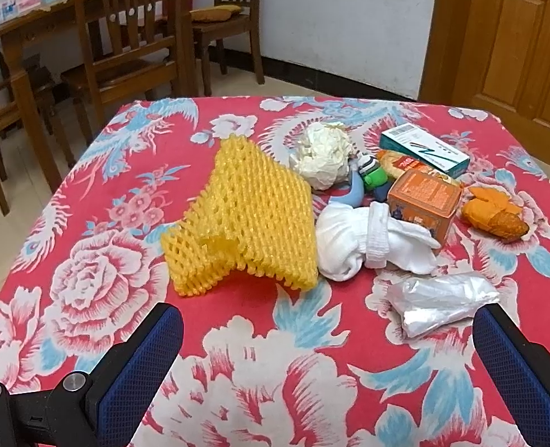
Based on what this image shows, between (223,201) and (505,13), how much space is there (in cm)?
161.0

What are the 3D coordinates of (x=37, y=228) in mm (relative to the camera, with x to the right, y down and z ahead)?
(-241, 9, 289)

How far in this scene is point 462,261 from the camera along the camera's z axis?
0.24m

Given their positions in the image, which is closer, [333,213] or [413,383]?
[413,383]

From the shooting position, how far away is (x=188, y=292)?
232mm

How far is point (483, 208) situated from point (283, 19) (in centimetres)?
181.2

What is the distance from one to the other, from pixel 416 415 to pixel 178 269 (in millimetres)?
176

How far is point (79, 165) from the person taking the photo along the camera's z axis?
1.188ft

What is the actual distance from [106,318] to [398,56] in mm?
1574

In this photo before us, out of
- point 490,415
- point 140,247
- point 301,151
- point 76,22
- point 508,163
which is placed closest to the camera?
point 490,415

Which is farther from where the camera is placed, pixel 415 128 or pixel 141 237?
pixel 415 128

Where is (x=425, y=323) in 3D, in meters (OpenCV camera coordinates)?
(0.090, 0.062, 0.191)

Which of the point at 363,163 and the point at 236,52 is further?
the point at 236,52

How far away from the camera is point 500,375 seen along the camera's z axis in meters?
0.08

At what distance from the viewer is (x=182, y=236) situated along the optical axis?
9.48 inches

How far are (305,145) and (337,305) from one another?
149 mm

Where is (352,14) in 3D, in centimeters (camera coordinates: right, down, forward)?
(33.8, -99.2, 140.4)

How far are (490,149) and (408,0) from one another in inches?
48.25

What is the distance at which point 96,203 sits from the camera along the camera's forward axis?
0.31m

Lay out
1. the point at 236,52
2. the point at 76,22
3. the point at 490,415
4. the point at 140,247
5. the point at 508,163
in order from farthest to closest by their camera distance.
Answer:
the point at 236,52 → the point at 76,22 → the point at 508,163 → the point at 140,247 → the point at 490,415

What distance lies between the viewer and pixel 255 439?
163 millimetres

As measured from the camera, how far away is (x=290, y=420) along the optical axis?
6.72 inches

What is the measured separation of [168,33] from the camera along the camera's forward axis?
1.05 metres
